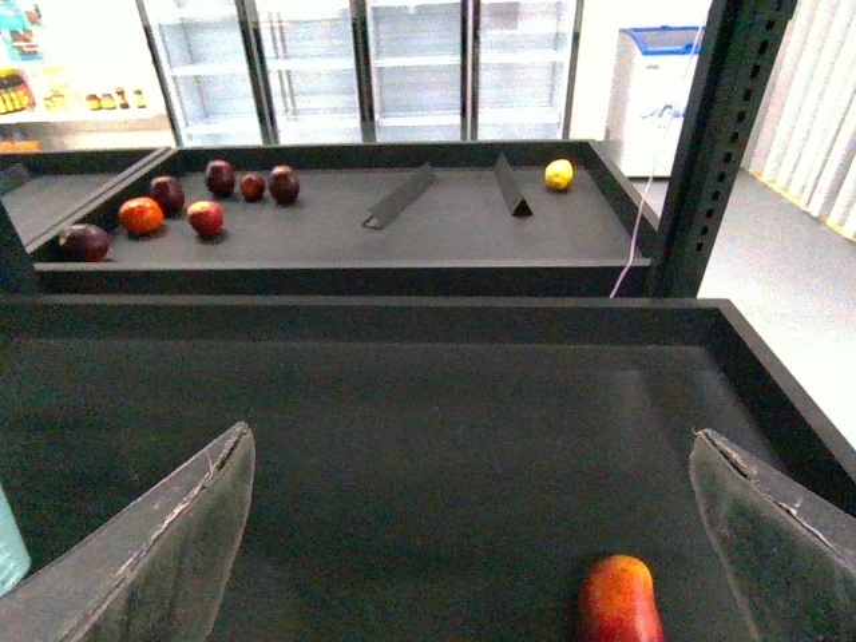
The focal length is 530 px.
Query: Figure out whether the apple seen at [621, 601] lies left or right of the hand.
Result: Pretty sure it's right.
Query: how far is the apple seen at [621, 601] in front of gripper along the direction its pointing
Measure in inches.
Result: 7.1 in ahead.
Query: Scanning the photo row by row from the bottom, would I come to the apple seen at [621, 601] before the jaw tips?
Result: Yes.
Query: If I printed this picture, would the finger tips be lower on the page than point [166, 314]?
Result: Yes.
